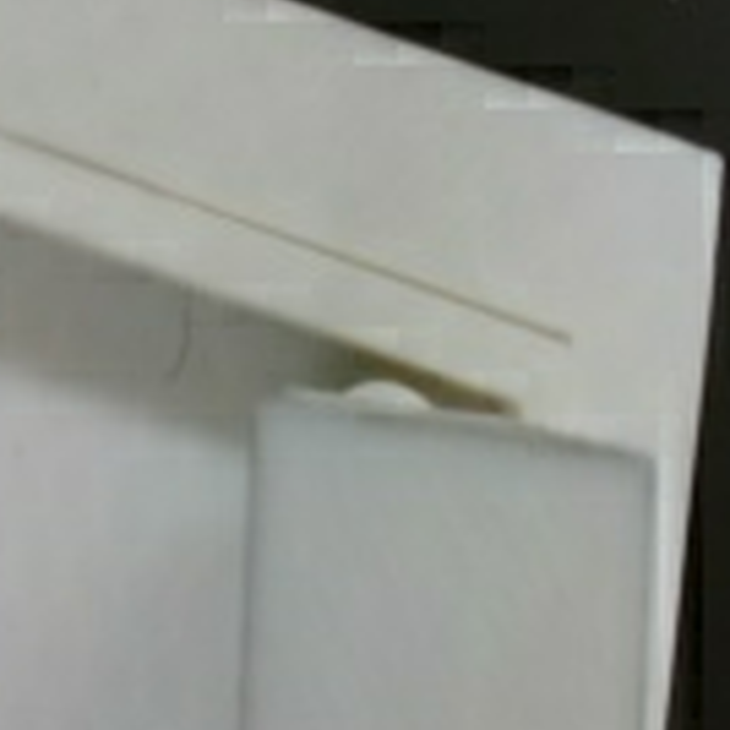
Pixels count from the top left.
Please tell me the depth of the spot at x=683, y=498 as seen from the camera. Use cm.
13.2 cm

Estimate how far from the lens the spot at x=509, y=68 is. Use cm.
16.2 cm

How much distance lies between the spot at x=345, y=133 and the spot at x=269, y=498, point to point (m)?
0.073 m

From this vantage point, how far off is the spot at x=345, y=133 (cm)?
13.2 cm

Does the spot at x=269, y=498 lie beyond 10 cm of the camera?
No

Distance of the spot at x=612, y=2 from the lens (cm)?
16.2 cm

